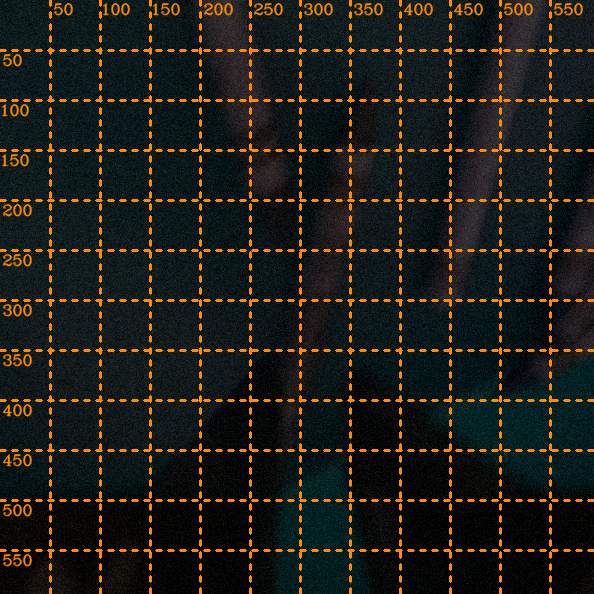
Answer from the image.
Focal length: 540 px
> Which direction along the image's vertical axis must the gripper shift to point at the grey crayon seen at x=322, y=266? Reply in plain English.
Shift up, then it points at the grey crayon seen at x=322, y=266.
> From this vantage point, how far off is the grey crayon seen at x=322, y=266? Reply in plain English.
Estimated at 11.2 cm.
